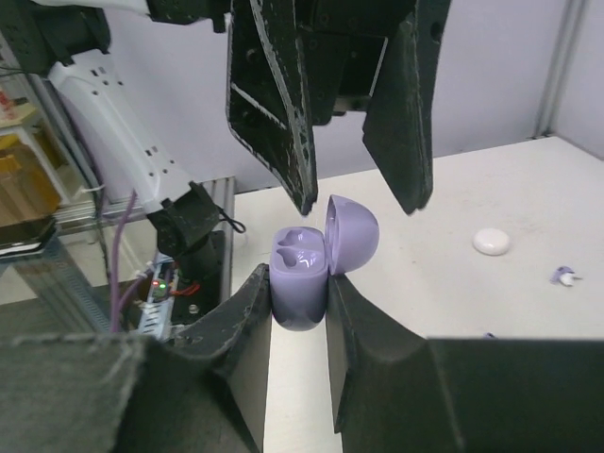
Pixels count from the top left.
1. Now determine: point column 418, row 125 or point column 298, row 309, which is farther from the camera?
Point column 418, row 125.
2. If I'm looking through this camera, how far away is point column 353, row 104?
21.3 cm.
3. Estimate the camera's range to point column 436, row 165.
74.7 cm.
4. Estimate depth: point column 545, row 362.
3.3 cm.
